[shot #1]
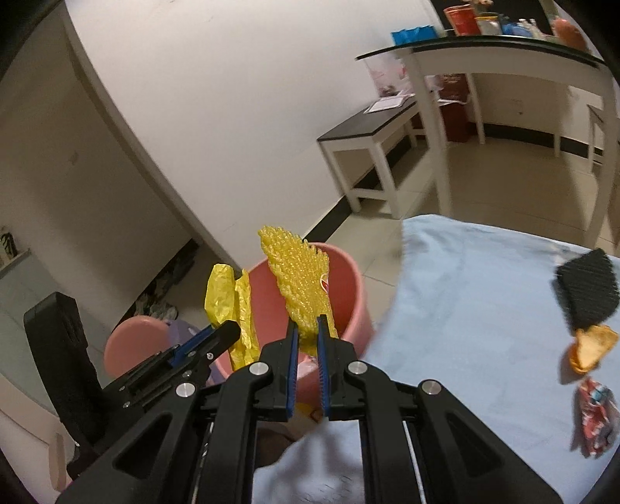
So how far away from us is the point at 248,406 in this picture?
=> 5.9 cm
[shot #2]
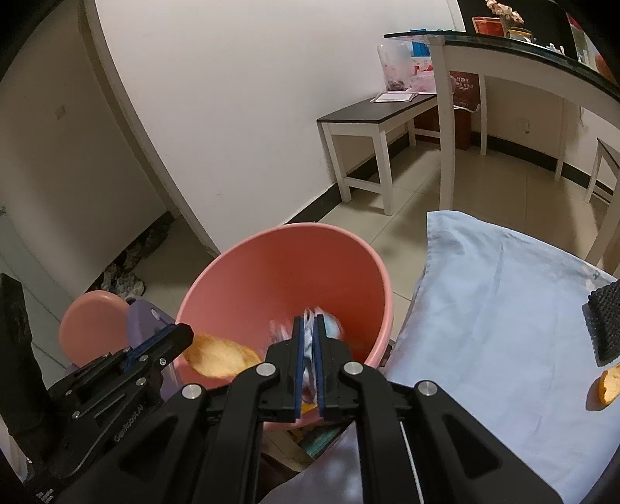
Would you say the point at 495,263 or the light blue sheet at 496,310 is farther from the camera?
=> the point at 495,263
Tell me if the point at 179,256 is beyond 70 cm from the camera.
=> yes
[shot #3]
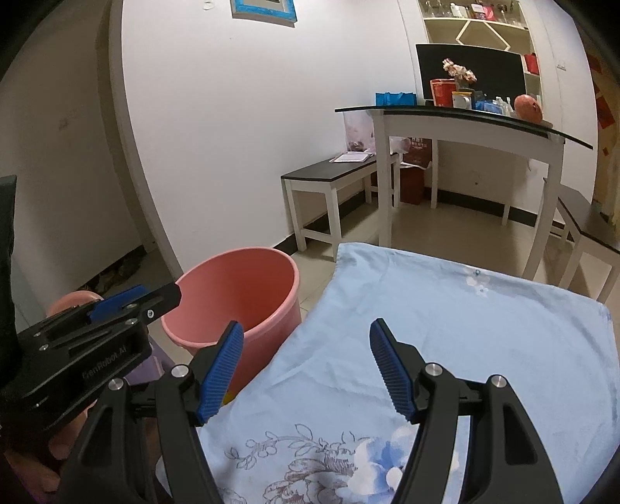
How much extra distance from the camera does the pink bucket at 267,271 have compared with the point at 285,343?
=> 14.1 cm
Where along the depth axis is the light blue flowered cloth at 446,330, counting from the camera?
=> 25.4 cm
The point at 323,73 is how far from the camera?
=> 112.6 cm
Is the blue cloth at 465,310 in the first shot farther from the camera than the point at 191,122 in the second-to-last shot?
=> no
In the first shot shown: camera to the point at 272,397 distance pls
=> 6.7 cm
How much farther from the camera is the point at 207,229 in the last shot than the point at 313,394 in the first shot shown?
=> 67.4 cm
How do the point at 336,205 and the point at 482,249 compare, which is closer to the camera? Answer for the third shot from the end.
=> the point at 482,249
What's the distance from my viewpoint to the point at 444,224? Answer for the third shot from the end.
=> 28.5 cm
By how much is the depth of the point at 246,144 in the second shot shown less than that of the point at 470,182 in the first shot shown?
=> 27.4 cm
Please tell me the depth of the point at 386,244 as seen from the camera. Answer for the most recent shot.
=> 92.0 cm
